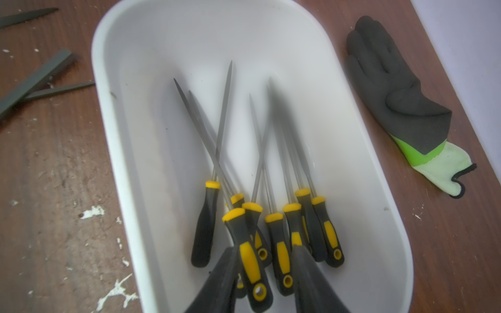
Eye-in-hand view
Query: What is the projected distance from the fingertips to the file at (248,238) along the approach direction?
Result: Estimated 2.9cm.
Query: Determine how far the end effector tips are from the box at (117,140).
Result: roughly 9.4cm
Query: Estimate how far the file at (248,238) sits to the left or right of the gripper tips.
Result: Probably 0.7cm to the left.
